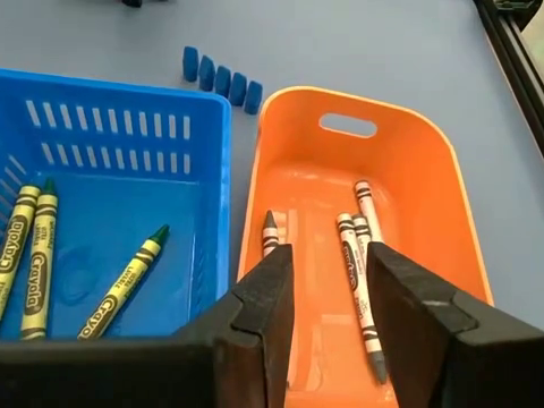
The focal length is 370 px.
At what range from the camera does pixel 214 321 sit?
2.53 inches

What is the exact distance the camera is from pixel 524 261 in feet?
0.764

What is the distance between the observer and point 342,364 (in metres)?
0.176

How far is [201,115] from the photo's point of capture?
18.5cm

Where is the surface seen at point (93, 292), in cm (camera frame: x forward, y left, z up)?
(17.6, 8.3, -4.1)

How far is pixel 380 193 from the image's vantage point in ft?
0.762

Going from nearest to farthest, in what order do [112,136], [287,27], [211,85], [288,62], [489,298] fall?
1. [489,298]
2. [112,136]
3. [211,85]
4. [288,62]
5. [287,27]

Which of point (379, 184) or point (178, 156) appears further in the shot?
point (379, 184)

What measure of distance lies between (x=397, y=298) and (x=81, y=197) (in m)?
0.178

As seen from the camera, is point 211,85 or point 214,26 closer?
point 211,85

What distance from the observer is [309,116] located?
0.203m

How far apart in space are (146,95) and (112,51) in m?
0.120

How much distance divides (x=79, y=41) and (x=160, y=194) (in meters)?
0.143

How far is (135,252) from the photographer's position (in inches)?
7.47

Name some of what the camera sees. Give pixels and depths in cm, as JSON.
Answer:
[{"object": "blue tray", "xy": [113, 96], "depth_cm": 17.5}, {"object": "orange tray", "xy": [443, 194], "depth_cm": 18.5}]

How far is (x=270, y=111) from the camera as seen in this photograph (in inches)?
7.29

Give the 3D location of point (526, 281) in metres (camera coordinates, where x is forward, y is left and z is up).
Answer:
(0.224, -0.163, -0.050)

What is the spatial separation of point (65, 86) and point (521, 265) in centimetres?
27.9
